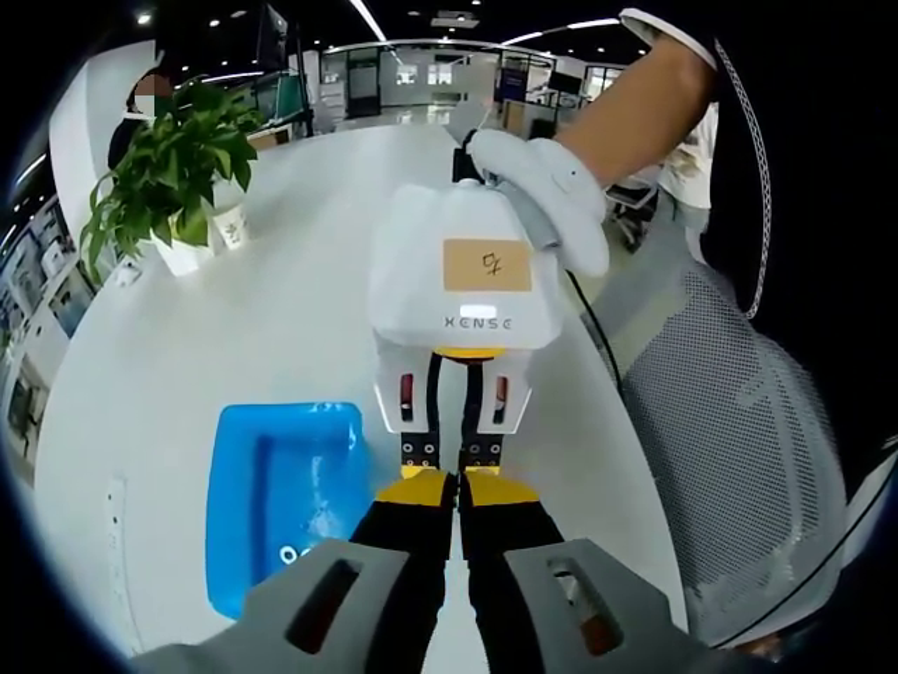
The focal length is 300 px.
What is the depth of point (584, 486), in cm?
20.7
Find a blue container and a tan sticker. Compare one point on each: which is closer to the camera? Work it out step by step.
Blue container: pixel (288, 476), depth ≈ 19.7 cm
Tan sticker: pixel (474, 263), depth ≈ 8.0 cm
Comparison: 8.0 < 19.7
Answer: tan sticker
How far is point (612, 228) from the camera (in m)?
2.091
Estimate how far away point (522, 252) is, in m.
0.081
